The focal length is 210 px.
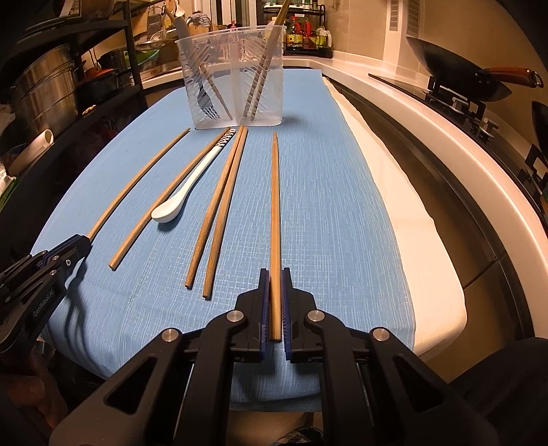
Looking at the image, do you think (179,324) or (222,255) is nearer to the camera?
(179,324)

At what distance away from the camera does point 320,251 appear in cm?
14.4

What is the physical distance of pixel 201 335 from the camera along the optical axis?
6.5cm

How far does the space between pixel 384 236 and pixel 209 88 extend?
29.3 cm

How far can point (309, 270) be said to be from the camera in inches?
5.31

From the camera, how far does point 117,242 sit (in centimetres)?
15.2

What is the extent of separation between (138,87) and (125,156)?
2.614 ft

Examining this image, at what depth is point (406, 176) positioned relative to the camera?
0.207 metres

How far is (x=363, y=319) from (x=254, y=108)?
0.292m

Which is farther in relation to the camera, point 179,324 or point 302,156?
point 302,156

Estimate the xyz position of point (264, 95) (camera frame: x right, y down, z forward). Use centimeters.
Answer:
(-1.2, -18.5, 26.0)

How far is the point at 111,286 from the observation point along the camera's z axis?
123mm

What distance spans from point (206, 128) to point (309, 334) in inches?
12.65

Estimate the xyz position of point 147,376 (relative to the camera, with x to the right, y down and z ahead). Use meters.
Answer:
(-0.042, 0.050, 0.046)

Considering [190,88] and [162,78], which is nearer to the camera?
[190,88]

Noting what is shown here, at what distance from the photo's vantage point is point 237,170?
0.210 meters

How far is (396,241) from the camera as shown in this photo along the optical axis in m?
0.147

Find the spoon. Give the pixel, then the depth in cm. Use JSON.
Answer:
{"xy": [185, 192], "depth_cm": 18.2}
